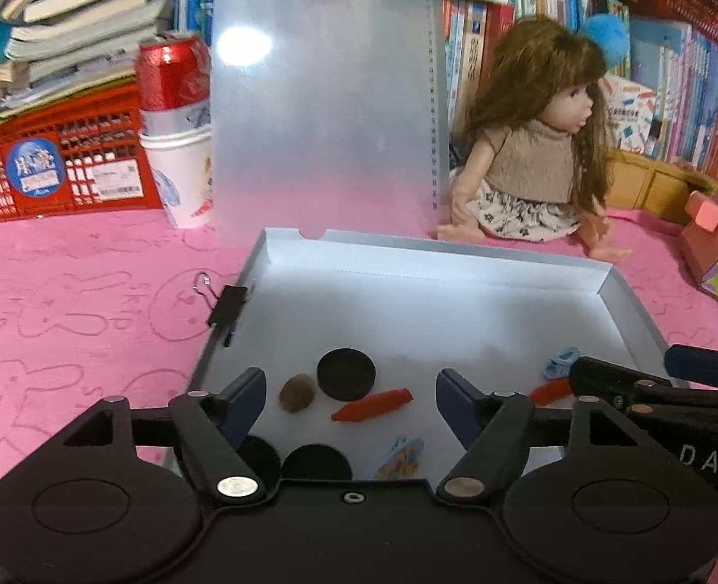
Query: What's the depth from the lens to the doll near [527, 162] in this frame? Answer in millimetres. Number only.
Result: 342
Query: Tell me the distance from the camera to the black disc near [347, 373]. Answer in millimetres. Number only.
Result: 219
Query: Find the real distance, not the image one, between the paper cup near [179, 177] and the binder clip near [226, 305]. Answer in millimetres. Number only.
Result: 164
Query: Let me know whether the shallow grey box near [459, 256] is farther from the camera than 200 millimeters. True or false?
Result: true
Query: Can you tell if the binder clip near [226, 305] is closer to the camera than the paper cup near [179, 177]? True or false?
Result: true
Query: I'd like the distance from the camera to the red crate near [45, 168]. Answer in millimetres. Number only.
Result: 327
